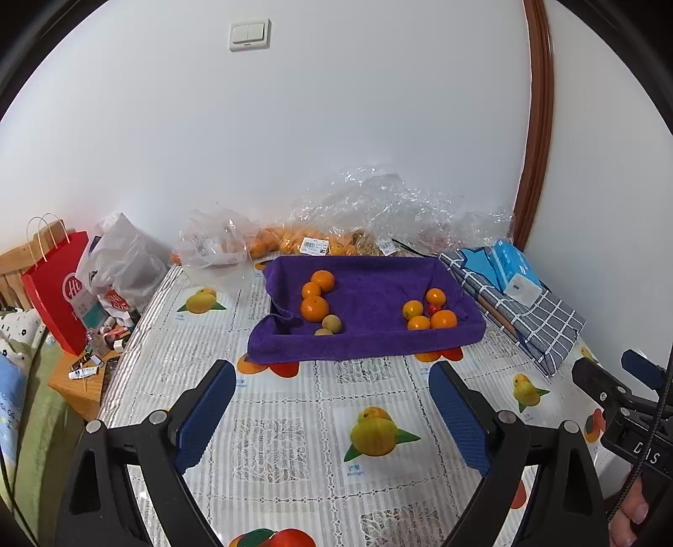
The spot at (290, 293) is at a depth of 437 mm.
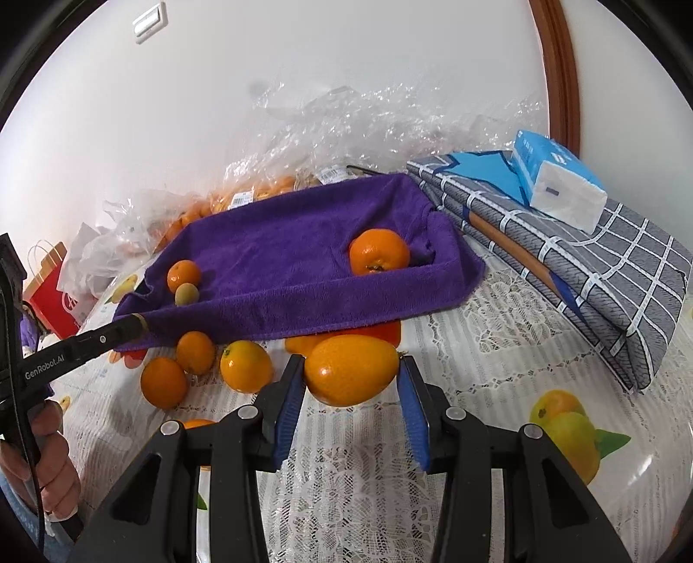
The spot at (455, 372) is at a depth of 144 mm.
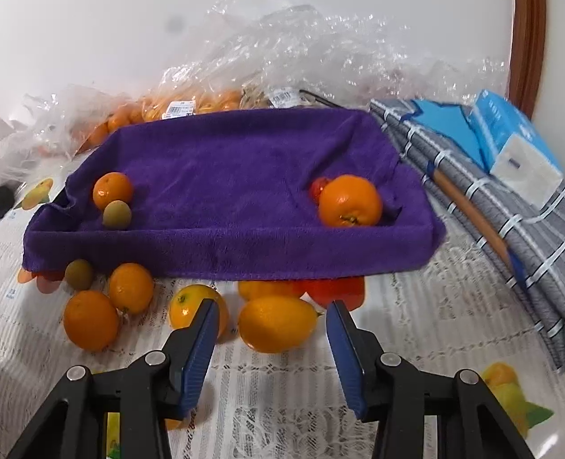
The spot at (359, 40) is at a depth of 346 mm.
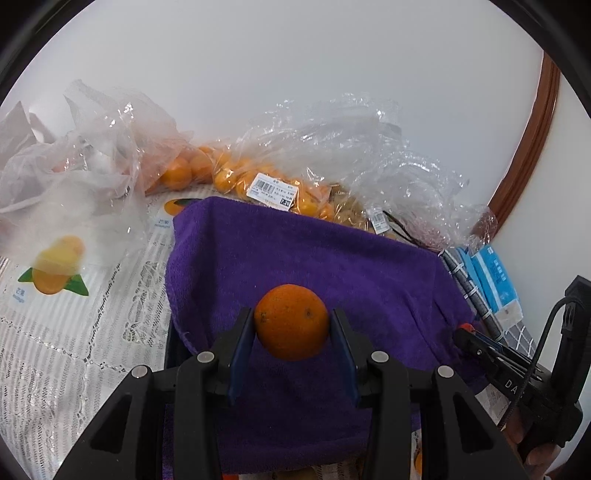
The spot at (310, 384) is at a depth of 138 mm.
